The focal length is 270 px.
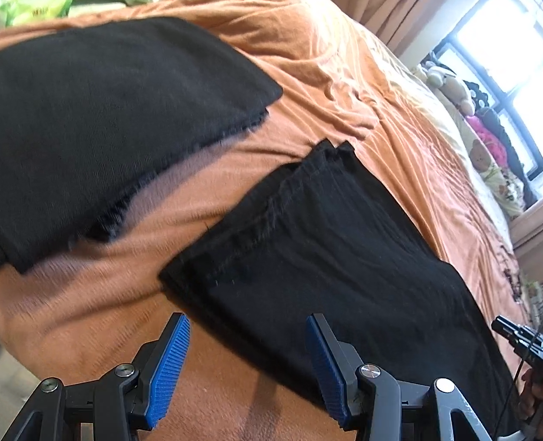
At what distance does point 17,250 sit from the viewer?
60 millimetres

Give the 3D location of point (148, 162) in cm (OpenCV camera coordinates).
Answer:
(-5.9, -2.9, 11.9)

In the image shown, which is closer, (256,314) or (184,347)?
(184,347)

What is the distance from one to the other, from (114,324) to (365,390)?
100 millimetres

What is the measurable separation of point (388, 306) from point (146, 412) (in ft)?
0.61

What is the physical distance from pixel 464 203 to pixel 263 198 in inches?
25.91

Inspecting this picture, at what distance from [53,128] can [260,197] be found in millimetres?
133

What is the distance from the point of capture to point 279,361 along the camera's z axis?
12.1cm

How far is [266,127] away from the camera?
268mm

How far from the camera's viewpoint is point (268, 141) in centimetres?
25.3

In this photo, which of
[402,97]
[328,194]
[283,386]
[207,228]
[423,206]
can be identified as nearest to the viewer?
[283,386]

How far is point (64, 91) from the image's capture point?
109 mm

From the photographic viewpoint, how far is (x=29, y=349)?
0.07 m

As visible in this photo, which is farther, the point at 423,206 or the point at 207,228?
the point at 423,206

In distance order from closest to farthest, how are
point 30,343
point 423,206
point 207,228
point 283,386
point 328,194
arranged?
point 30,343, point 283,386, point 207,228, point 328,194, point 423,206

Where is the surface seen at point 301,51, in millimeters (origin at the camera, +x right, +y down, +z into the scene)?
(58, -294, 398)

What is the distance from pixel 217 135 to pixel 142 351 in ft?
0.48

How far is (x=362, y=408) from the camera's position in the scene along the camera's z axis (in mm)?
59

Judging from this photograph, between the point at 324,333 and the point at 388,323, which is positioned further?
the point at 388,323

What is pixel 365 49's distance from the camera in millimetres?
683

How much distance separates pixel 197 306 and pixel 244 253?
4.0 cm

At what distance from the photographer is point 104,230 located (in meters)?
0.11

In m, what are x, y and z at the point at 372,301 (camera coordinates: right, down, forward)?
(0.075, 0.057, 0.180)
